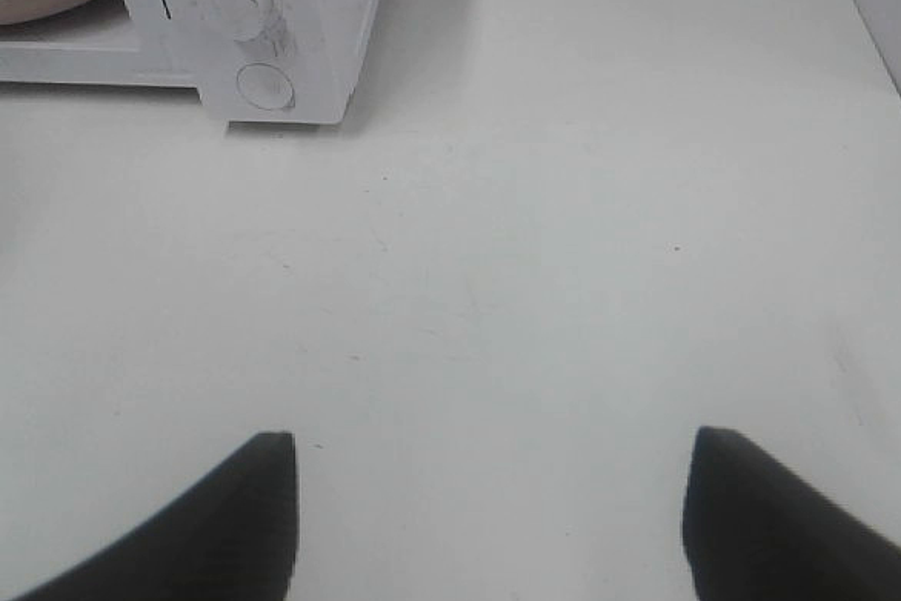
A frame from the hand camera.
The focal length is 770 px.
The fingertips would draw even with the round button at (237, 3) after a forward move of 36.5 centimeters.
The horizontal offset in the image from the tool tip to the round button at (237, 3) is 13.6 centimeters to the left.
